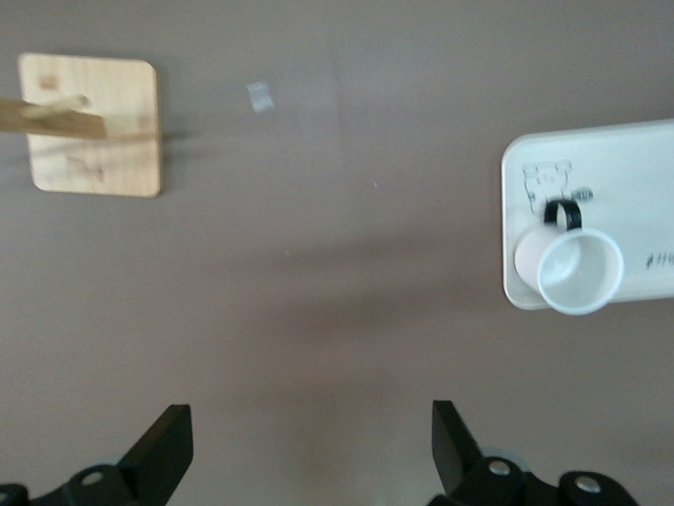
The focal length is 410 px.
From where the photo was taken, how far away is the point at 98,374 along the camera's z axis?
1.911 ft

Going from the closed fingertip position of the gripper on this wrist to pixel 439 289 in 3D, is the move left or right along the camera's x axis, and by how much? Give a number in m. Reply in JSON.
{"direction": "right", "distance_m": 0.142}

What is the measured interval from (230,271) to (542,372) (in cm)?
45.2

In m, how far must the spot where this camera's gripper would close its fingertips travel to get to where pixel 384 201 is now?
0.38

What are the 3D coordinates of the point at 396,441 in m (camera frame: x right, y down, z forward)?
(0.082, 0.268, 0.594)

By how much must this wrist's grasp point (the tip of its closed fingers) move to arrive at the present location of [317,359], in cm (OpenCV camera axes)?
(-2.2, 8.0, 40.4)

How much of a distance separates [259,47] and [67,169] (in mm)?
284

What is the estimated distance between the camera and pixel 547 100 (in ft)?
1.59

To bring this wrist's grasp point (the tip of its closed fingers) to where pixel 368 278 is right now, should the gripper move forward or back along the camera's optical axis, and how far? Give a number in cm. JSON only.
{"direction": "forward", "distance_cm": 37.6}

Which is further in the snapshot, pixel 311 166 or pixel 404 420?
pixel 404 420

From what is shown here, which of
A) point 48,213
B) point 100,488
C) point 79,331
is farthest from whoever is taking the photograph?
point 79,331

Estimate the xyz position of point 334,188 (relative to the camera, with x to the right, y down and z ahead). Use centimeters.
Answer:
(-0.8, -8.7, 51.5)

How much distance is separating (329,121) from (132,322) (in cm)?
38.1

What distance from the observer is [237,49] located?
1.580ft

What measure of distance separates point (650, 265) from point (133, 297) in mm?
690

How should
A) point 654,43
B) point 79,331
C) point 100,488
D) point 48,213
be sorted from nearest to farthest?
point 100,488 → point 654,43 → point 48,213 → point 79,331

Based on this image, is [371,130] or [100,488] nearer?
[100,488]

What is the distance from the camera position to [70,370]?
1.911 ft

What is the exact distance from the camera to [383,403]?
1.905 feet

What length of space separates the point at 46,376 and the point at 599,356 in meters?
0.78

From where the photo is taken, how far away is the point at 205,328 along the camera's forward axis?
0.56m

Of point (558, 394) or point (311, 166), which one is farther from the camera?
point (558, 394)

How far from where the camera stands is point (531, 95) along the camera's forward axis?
1.590 ft

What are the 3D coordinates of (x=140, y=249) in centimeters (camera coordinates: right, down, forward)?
(-26.5, -1.1, 54.0)

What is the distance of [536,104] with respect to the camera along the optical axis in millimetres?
487

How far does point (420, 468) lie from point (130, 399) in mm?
439

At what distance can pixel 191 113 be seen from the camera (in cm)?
49.9
